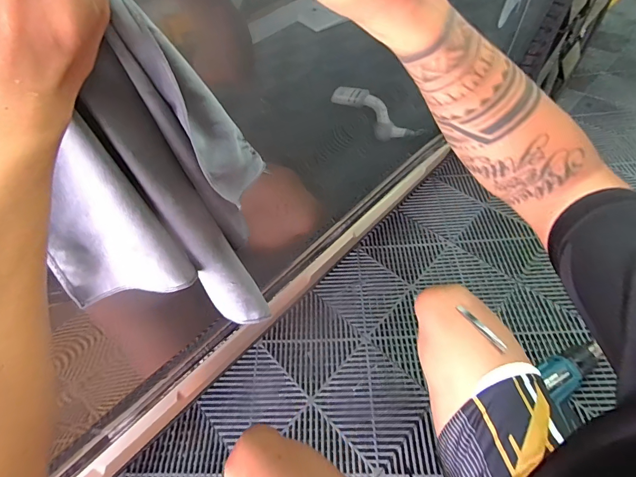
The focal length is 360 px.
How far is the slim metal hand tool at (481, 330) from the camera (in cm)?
56.9
